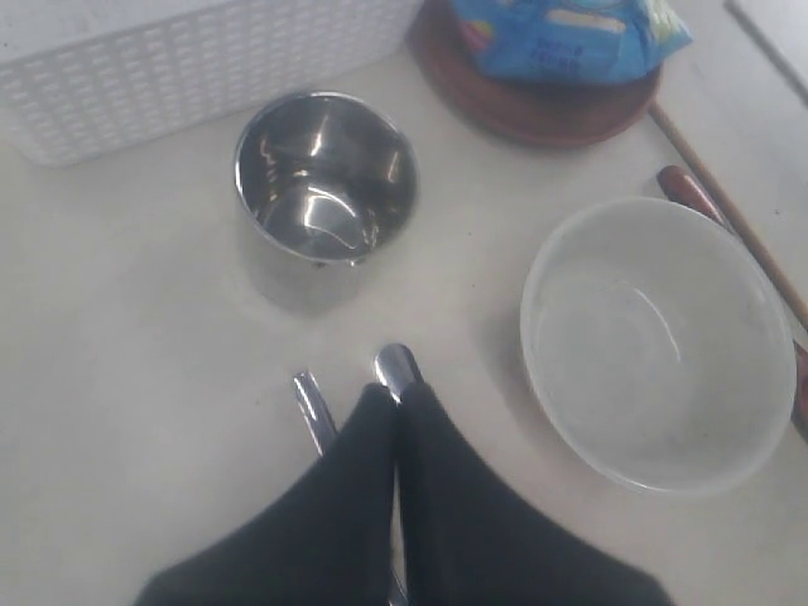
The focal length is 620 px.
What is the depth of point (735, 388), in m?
0.291
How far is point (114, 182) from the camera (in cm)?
29.1
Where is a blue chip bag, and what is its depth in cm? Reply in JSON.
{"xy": [537, 41], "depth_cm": 30.9}
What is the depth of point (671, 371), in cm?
31.3
